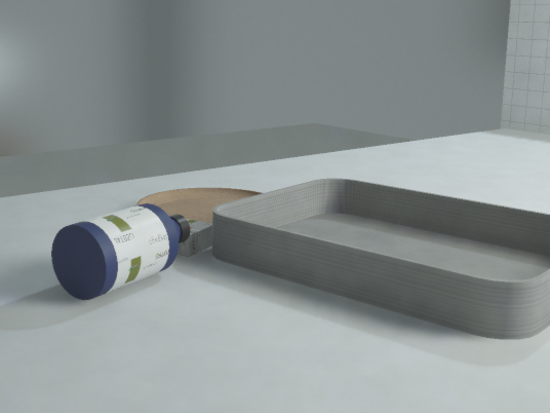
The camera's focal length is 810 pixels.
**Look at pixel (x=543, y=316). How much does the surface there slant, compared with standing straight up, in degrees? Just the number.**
0

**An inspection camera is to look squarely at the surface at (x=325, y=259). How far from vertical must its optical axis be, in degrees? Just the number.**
90

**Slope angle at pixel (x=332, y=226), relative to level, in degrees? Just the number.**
0

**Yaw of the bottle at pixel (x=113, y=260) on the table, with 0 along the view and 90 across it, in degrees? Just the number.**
31

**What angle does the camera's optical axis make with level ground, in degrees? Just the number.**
14

